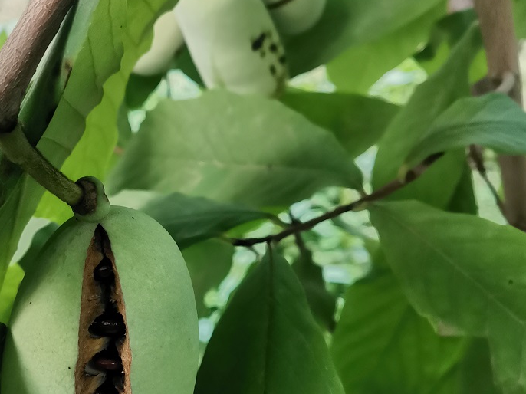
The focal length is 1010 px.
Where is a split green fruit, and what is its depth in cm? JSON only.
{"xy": [100, 368], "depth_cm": 29.2}
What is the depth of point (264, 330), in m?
0.356
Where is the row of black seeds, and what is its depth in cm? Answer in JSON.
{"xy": [106, 388], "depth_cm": 29.7}
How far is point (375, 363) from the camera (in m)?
0.472
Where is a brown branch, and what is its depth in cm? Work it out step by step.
Position in the image: (346, 208)
Edge pixels: (231, 242), (442, 155)
Size in pixels = sqrt((442 - 231)^2 + (242 - 155)^2) = 228 px
Actual size ≈ 9.3 cm
Distance = focal length * actual size / size in pixels = 1010 * 9.3 / 228 = 41.2 cm
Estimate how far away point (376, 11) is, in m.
0.465
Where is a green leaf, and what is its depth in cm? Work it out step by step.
Position in the image: (233, 152)
Edge pixels: (127, 146), (354, 162)
Size in pixels = sqrt((354 - 127)^2 + (162 - 146)^2) = 228 px
Actual size ≈ 9.7 cm
Distance = focal length * actual size / size in pixels = 1010 * 9.7 / 228 = 43.0 cm
